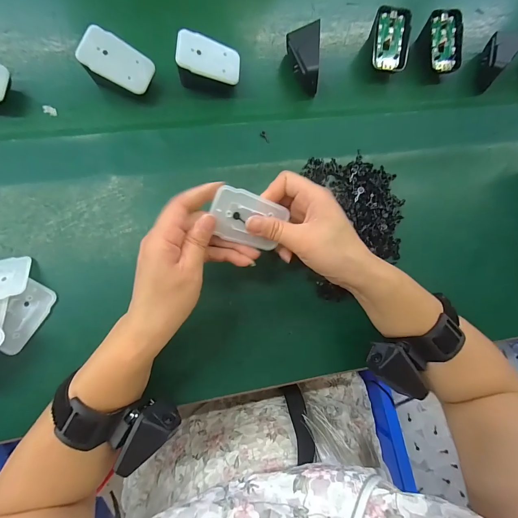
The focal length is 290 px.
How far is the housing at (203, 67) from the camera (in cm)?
32.7
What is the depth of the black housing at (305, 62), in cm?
35.5
